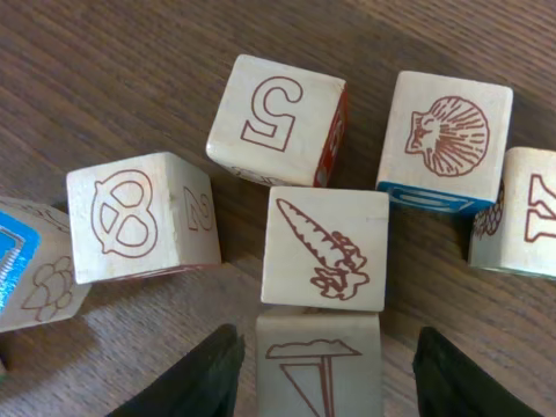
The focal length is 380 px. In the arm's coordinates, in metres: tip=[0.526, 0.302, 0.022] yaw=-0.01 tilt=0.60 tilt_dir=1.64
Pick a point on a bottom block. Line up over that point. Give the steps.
Bottom block: pixel (320, 363)
Where the gripper would land: (324, 345)
Offset right in the image: about 0.000 m
Offset up in the image: about -0.002 m
Image right, in the arm's axes = (cos(yaw), sin(yaw)) = (cos(-0.01), sin(-0.01)) = (1.000, -0.010)
Image up, in the arm's axes = (-sin(yaw), cos(yaw)) = (0.010, 1.000)
Move = offset right * image right + offset up * image up = 0.000 * (1.000, -0.010) + (-0.002) * (0.010, 1.000) = (0.000, -0.002) m
Goal = tip + move = (0.526, 0.302) + (0.000, -0.002) = (0.526, 0.300) m
Length of the move = sqrt(0.000^2 + (-0.002)^2) = 0.002 m
Already lined up (within 0.02 m)? 0.002 < 0.02, so yes
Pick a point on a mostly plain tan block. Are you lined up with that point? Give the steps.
Mostly plain tan block: pixel (145, 233)
Where the gripper would land: (324, 345)
Offset right in the image: about -0.046 m
Offset up in the image: about 0.028 m
Image right, in the arm's axes = (cos(yaw), sin(yaw)) = (cos(-0.01), sin(-0.01)) = (1.000, -0.010)
Image up, in the arm's axes = (-sin(yaw), cos(yaw)) = (0.010, 1.000)
Move = offset right * image right + offset up * image up = -0.046 * (1.000, -0.010) + 0.028 * (0.010, 1.000) = (-0.046, 0.028) m
Goal = tip + move = (0.526, 0.302) + (-0.046, 0.028) = (0.480, 0.330) m
Length of the move = sqrt((-0.046)^2 + 0.028^2) = 0.054 m
Lined up (within 0.02 m)? 0.054 >= 0.02, so no
